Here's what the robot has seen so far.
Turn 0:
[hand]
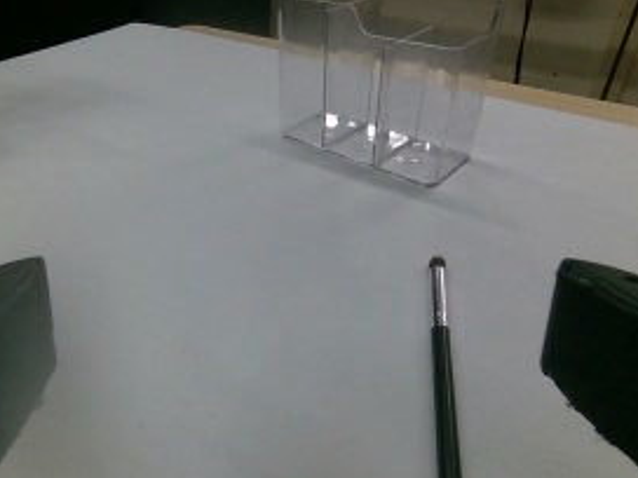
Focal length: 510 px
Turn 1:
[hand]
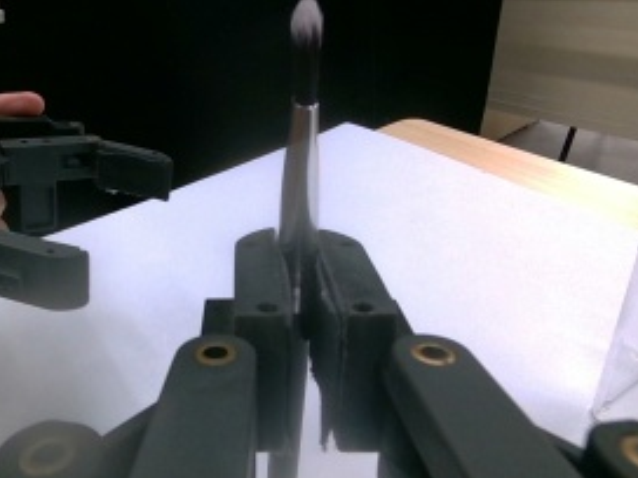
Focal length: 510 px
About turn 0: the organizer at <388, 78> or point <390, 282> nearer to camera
point <390, 282>
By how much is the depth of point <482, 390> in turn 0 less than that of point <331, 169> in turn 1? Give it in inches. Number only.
12.4
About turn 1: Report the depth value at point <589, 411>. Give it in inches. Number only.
10.7
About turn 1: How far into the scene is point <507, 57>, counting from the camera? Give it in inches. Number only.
63.6
